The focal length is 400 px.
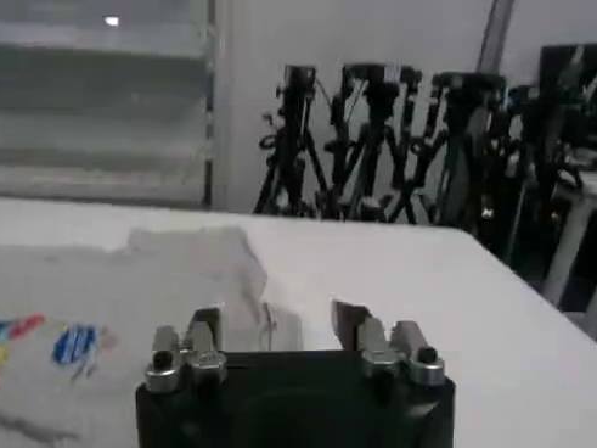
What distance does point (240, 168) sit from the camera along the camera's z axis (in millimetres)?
1602

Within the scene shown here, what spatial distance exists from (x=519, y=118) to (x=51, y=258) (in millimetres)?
1446

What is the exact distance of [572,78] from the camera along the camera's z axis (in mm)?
1501

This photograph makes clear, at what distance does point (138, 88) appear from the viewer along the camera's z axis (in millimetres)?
1317

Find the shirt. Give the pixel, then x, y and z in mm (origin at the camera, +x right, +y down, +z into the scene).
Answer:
[61, 292], at (-267, 77, 434)

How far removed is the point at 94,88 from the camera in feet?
4.252

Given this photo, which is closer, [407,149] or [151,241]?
[151,241]

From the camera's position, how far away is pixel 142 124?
1.356 meters

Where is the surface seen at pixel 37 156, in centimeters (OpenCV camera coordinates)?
(-84.3, -21.7, 124.1)

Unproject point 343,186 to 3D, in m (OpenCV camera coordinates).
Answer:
(0.140, -0.116, 1.291)

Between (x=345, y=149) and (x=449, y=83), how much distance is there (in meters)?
0.408

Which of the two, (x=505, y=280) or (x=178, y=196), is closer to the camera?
(x=505, y=280)

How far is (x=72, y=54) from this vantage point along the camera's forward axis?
125.3cm

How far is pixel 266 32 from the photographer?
4.920 feet

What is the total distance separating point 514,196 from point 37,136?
1614 mm

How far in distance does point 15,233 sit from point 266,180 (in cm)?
89.3

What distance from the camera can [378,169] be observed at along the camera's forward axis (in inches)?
60.76

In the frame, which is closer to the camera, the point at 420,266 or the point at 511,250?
the point at 420,266
